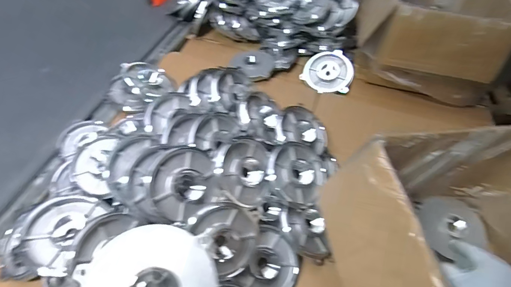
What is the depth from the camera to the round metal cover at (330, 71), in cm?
80.5
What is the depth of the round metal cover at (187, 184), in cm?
44.6
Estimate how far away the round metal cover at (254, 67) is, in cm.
79.2
